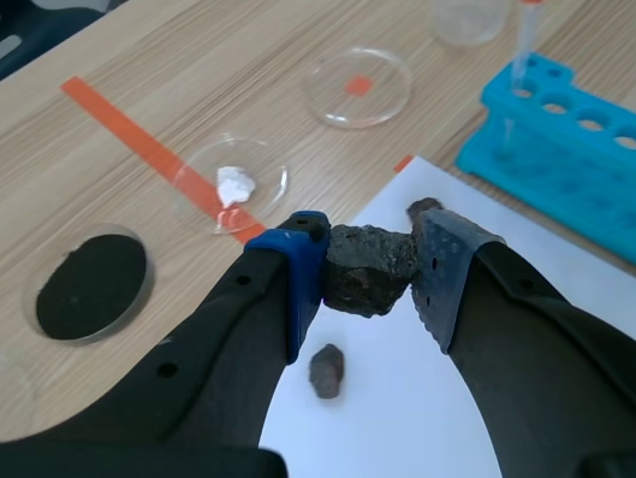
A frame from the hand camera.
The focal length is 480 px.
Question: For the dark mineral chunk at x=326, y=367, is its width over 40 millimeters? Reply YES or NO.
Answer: NO

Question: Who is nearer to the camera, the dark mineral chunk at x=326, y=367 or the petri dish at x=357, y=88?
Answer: The dark mineral chunk

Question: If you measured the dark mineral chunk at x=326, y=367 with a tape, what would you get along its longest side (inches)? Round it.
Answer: ~1 inch

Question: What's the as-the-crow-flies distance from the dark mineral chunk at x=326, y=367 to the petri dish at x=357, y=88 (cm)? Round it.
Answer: ~24 centimeters

